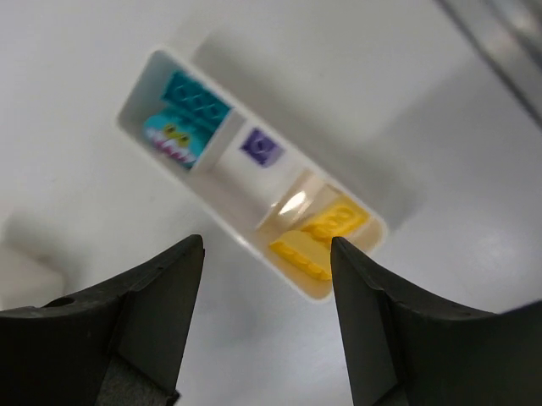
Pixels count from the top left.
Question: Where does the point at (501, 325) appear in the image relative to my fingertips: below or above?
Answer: Below.

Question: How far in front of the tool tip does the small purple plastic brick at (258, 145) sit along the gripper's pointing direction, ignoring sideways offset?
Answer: 16.8 centimetres.

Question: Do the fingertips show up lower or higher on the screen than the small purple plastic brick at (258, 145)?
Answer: Lower.

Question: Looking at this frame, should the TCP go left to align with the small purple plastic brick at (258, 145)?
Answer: Yep.

